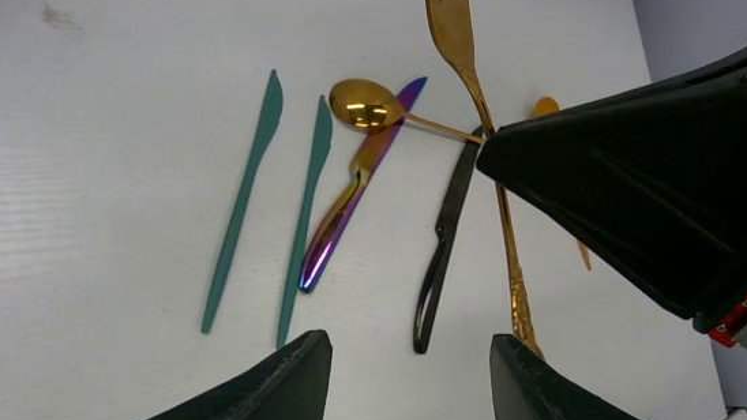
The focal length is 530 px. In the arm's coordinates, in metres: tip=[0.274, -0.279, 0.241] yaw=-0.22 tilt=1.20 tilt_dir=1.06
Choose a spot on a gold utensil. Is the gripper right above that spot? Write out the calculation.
Gold utensil: pixel (449, 11)
Where the gripper would land: (203, 372)
Error right in the picture ≈ -0.001 m
Error up in the picture ≈ 0.095 m
Picture right, in the arm's axes = (cos(yaw), sin(yaw)) = (cos(-0.22), sin(-0.22)) = (0.976, -0.218)
Picture up, in the arm's axes = (-sin(yaw), cos(yaw)) = (0.218, 0.976)
Move = error right · picture right + error up · picture up = -0.001 · (0.976, -0.218) + 0.095 · (0.218, 0.976) = (0.020, 0.093) m
Target = tip + move = (0.274, -0.279) + (0.020, 0.093) = (0.294, -0.186) m
Distance to move = √(0.020² + 0.093²) = 0.095 m
Lined up (within 0.02 m)? 0.095 ≥ 0.02, so no
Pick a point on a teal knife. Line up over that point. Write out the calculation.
Teal knife: pixel (273, 104)
Where the gripper would land: (203, 372)
Error right in the picture ≈ 0.025 m
Error up in the picture ≈ 0.185 m
Picture right, in the arm's axes = (cos(yaw), sin(yaw)) = (cos(-0.22), sin(-0.22)) = (0.976, -0.218)
Picture up, in the arm's axes = (-sin(yaw), cos(yaw)) = (0.218, 0.976)
Move = error right · picture right + error up · picture up = 0.025 · (0.976, -0.218) + 0.185 · (0.218, 0.976) = (0.065, 0.175) m
Target = tip + move = (0.274, -0.279) + (0.065, 0.175) = (0.339, -0.104) m
Distance to move = √(0.065² + 0.175²) = 0.187 m
Lined up before moving (within 0.02 m)? 0.187 ≥ 0.02, so no
